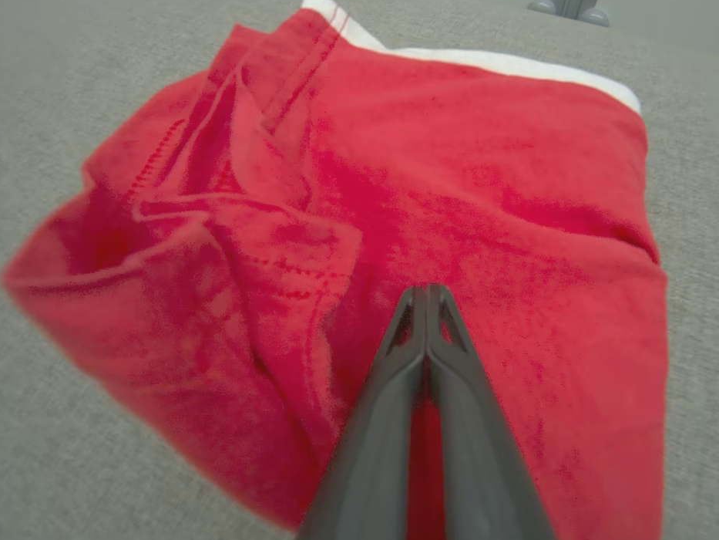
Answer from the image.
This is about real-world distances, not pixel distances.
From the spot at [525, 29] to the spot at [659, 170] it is 13.2 cm.
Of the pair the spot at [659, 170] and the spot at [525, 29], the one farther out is the spot at [525, 29].
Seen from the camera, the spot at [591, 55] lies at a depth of 20.2 cm.
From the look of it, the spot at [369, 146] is 14.4 cm from the camera.
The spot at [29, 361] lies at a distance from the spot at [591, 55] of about 30.7 cm.
